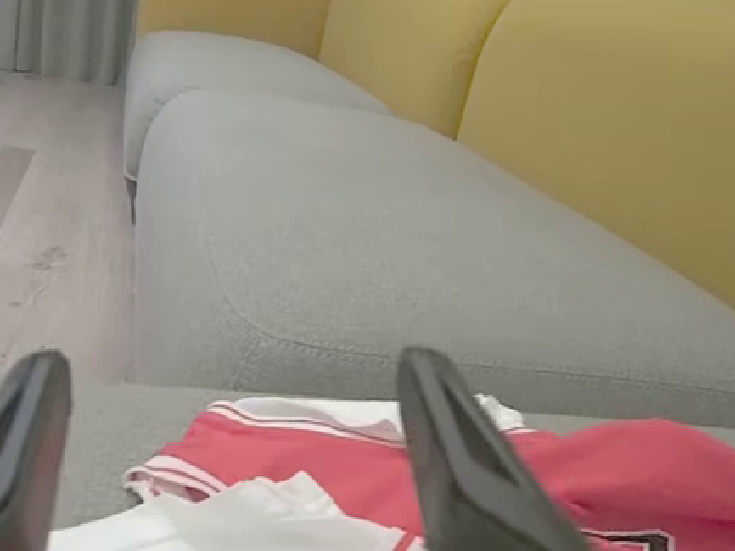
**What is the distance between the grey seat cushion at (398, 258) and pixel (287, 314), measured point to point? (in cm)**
Approx. 14 centimetres.

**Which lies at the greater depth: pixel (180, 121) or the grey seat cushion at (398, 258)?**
Pixel (180, 121).

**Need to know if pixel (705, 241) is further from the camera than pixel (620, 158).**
Nope.

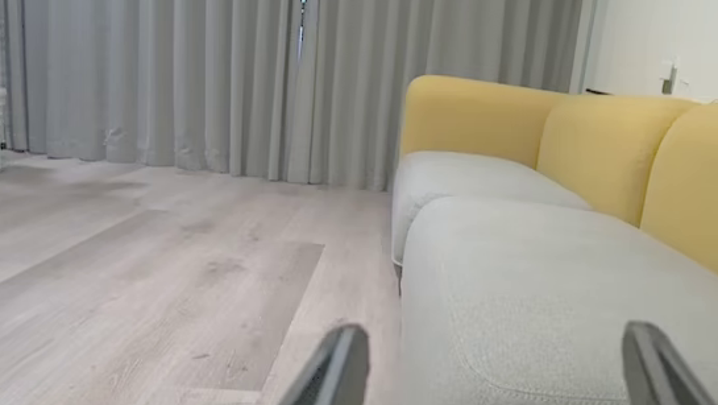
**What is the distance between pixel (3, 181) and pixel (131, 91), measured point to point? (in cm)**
Approx. 93 centimetres.

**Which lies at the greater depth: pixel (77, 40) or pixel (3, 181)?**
Pixel (77, 40).

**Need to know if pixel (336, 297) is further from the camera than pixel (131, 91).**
Nope.

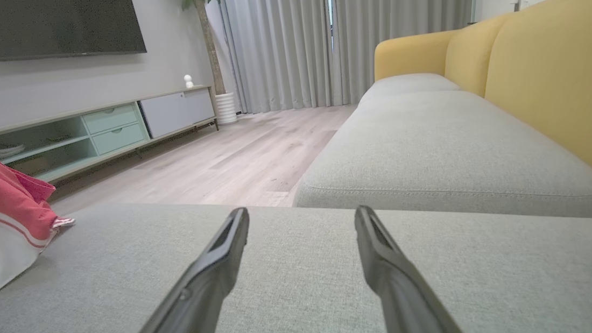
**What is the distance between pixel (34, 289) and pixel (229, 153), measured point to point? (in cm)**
Approx. 190 centimetres.

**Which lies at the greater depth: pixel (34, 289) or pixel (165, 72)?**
Pixel (165, 72).

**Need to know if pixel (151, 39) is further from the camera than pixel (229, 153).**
Yep.

